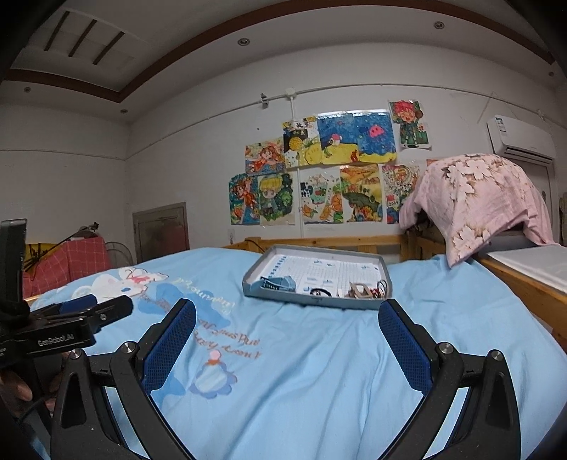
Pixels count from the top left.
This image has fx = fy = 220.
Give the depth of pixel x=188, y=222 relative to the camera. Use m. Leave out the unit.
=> 1.77
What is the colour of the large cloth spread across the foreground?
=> Light blue
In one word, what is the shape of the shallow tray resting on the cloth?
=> Rectangular
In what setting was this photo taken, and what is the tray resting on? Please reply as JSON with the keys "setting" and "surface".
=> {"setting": "indoor room", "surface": "cloth-covered surface"}
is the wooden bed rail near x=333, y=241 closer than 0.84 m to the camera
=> no
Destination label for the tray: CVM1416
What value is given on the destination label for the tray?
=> The destination label for the tray gives the value CVM1416.
